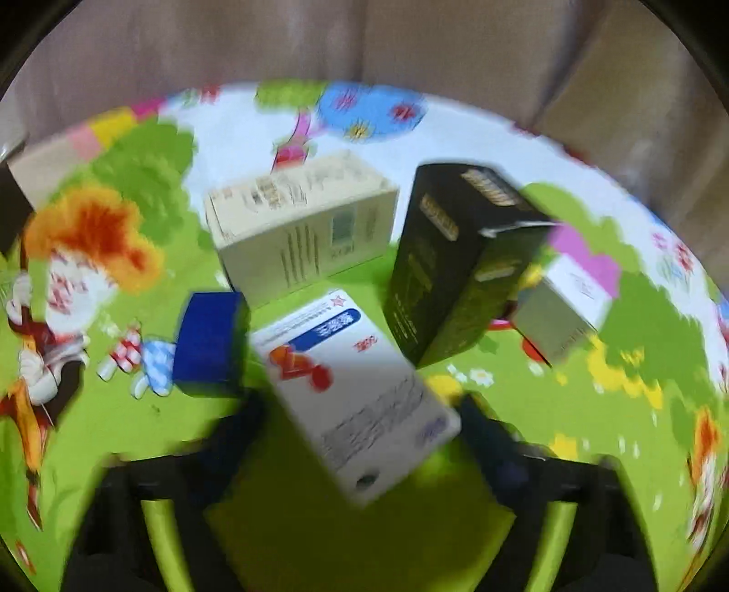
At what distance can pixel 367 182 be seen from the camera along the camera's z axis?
0.13 metres

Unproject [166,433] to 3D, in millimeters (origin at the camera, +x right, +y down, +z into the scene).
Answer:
(-93, 57, 102)

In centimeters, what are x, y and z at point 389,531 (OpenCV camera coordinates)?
(1.2, 8.7, 8.7)

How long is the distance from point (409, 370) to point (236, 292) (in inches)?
3.55

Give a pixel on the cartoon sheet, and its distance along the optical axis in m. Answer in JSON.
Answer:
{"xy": [319, 538], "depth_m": 0.084}

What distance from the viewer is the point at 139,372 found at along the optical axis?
0.384 feet

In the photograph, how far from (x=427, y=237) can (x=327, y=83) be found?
0.26 metres

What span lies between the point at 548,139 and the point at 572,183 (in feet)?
0.16

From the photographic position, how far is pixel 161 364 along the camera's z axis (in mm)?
121

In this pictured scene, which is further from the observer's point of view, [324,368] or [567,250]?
[567,250]

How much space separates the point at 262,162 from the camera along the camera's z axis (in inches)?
7.95

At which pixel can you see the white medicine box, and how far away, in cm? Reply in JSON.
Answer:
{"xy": [356, 392], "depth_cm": 8.2}

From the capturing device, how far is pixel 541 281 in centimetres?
11.6

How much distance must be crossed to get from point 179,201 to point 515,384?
0.27 metres

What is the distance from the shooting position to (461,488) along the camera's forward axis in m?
0.10

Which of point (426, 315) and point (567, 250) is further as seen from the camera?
point (567, 250)

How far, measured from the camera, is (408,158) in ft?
0.65

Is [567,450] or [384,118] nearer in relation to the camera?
[567,450]

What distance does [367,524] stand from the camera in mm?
89
